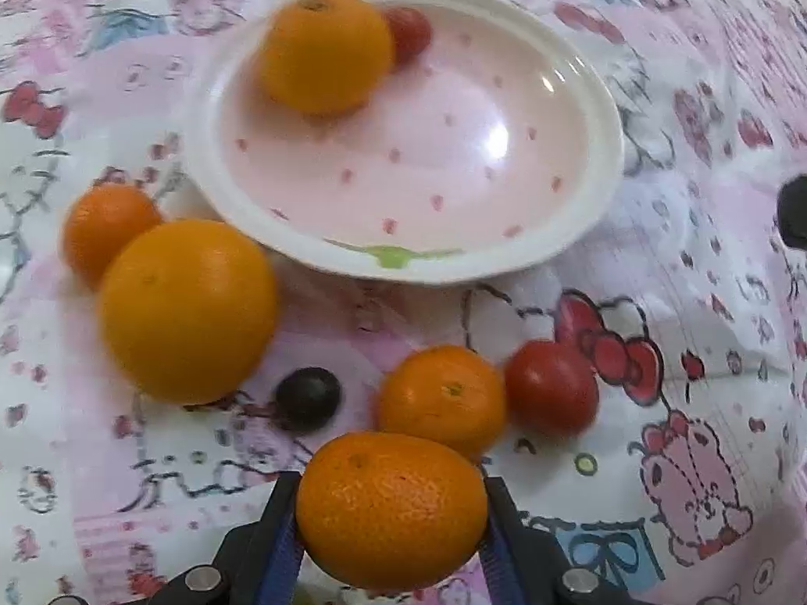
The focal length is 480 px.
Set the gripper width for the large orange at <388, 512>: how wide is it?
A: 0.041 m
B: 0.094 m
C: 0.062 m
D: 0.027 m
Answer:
A: 0.041 m
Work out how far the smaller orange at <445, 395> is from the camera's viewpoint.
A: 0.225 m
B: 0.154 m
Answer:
B: 0.154 m
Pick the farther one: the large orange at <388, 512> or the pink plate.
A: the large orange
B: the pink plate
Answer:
B: the pink plate
